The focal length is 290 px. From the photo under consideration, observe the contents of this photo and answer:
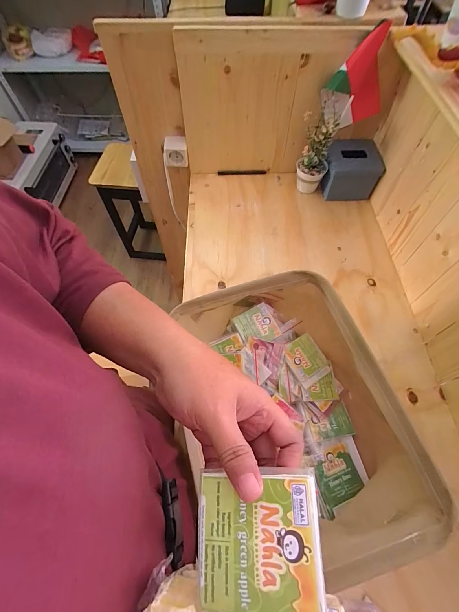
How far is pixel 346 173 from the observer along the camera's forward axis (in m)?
0.695

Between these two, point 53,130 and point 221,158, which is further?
point 53,130

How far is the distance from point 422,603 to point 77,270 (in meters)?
0.613

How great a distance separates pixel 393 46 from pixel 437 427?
2.335 feet

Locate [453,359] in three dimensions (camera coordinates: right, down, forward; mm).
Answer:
(390, 93, 500)

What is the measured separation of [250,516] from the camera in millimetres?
168

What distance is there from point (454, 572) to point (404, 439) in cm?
26.2

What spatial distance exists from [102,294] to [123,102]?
2.252ft

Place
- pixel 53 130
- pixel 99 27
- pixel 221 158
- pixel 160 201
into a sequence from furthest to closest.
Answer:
pixel 53 130 > pixel 160 201 > pixel 221 158 > pixel 99 27

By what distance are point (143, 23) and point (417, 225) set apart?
0.679 metres

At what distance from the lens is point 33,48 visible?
5.658ft

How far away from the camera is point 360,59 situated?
22.64 inches

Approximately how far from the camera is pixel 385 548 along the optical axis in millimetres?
284

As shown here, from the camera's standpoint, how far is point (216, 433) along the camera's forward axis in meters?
0.176

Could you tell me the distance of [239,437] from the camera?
0.581 ft

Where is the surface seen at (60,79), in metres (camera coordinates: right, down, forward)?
(-1.070, -1.433, 1.819)

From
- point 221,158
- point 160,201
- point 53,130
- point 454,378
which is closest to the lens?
point 454,378

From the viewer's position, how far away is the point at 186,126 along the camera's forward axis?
0.735 meters

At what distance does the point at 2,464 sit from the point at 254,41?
0.756 meters

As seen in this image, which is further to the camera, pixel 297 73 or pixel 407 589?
pixel 297 73

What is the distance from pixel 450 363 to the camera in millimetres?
507

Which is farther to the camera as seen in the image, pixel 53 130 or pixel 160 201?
pixel 53 130

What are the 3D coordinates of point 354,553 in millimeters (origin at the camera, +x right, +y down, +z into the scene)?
(124, 246, 286)
